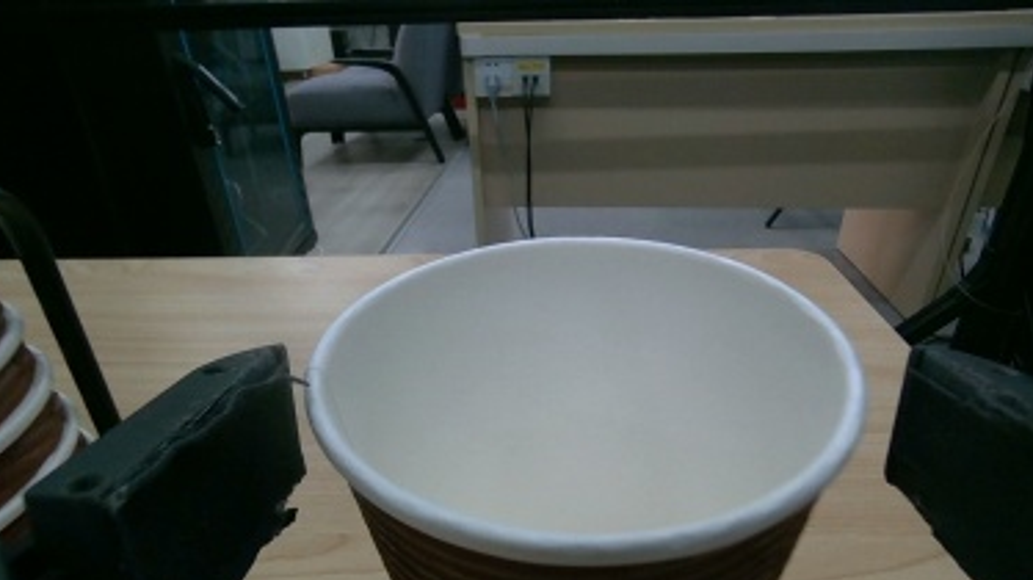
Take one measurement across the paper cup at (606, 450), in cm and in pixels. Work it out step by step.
Real size ~ 6.9 cm
Endpoints: (321, 450), (854, 450)
Apparent size = 854 - 321 = 533 px
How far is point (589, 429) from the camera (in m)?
0.145
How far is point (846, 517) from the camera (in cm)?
20.6
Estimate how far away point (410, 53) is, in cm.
310.6
